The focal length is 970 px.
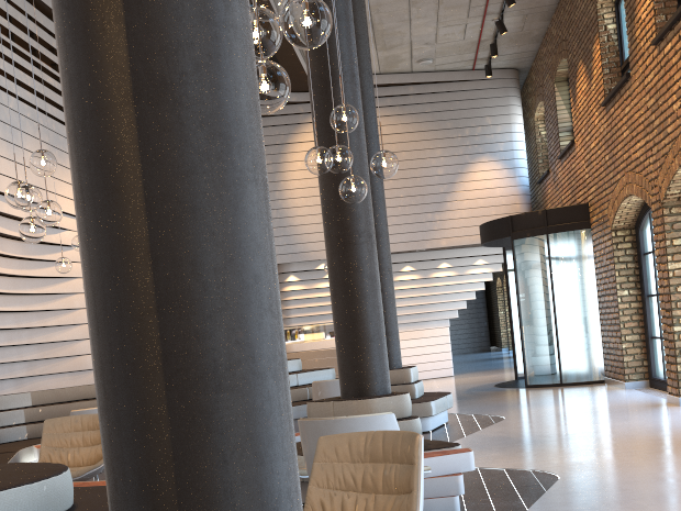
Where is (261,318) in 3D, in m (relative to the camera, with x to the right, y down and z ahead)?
(-0.14, 0.11, 1.77)

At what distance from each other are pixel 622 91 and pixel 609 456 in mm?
6138

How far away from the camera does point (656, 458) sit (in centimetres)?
731

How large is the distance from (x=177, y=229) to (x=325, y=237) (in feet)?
18.0

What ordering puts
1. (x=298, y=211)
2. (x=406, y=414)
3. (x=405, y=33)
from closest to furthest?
(x=406, y=414), (x=405, y=33), (x=298, y=211)

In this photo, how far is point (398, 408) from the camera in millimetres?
6856

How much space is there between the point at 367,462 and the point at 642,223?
10.3 m

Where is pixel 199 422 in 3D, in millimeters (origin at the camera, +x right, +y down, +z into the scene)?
(-248, 293, 1676)

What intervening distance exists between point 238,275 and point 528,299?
14.3 m

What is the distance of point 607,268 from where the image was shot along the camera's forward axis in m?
14.2

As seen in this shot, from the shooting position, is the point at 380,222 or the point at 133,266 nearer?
the point at 133,266

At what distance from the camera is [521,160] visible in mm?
20265

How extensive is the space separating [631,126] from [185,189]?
1116 cm

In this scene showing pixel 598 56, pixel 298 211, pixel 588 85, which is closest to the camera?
pixel 598 56

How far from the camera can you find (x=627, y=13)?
11953 millimetres

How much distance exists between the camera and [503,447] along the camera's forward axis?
8753 millimetres

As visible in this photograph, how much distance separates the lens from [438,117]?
20034mm

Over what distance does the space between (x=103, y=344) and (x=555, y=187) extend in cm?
1750

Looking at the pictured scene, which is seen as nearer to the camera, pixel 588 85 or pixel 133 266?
pixel 133 266

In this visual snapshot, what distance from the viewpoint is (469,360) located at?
28600 mm

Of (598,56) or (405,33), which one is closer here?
(598,56)

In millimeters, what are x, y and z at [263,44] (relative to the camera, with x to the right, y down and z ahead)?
(-250, -666, 3187)

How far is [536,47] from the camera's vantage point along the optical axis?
1912 cm
